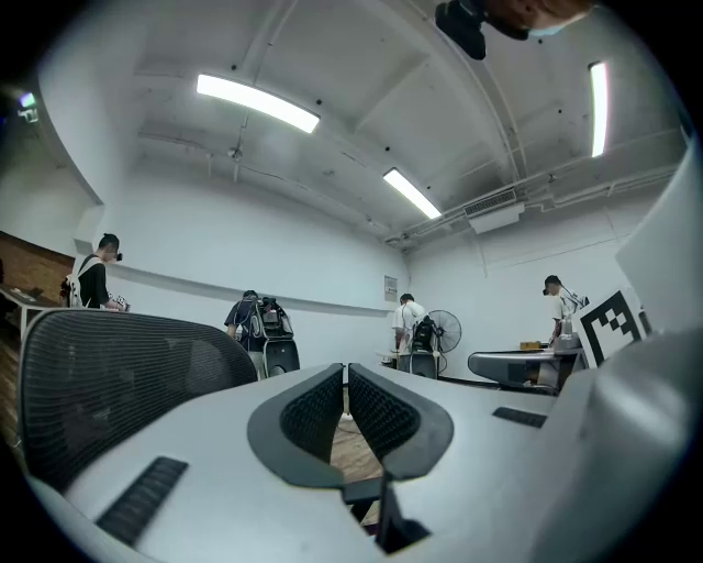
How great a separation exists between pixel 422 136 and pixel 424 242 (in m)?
2.591

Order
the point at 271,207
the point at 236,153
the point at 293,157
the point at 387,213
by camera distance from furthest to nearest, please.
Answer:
the point at 387,213 > the point at 271,207 > the point at 293,157 > the point at 236,153

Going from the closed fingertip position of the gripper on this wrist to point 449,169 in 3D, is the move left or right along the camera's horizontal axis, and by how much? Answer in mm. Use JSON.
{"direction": "right", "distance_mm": 1624}

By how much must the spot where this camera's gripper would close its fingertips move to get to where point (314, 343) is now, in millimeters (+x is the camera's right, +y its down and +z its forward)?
(-588, 951, 2470)

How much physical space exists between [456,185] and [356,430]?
3980 mm

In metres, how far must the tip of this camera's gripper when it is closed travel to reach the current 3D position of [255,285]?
2.464

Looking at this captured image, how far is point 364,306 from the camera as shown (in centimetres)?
323.6

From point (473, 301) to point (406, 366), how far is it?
222.3 cm

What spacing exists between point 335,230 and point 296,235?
0.823 meters

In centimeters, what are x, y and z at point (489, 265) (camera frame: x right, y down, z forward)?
(275.8, -33.0, 272.1)

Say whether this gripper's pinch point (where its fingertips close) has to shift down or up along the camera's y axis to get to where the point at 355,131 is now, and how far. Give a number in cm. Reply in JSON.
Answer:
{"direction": "up", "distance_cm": 202.1}

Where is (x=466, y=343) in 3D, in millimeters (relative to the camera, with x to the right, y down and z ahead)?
(2332, 1239, 2829)

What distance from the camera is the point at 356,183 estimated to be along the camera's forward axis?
2566mm

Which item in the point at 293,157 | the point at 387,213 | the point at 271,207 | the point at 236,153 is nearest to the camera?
the point at 236,153

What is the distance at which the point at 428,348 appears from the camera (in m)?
1.808

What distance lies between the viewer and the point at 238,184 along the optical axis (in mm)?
2116

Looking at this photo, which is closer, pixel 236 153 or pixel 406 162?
pixel 236 153

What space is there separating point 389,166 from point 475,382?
4.180 m

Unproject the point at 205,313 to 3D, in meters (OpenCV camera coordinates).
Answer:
(-1.896, 0.419, 1.756)

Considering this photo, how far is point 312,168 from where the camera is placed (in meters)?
2.258

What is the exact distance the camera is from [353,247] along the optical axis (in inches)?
130.65

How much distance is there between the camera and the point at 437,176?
2.353m

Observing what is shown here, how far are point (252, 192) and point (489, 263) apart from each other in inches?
176.85

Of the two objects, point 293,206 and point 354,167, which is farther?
point 293,206

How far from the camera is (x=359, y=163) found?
2.155 meters

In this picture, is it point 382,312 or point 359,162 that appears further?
point 382,312

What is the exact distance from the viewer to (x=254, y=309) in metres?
1.192
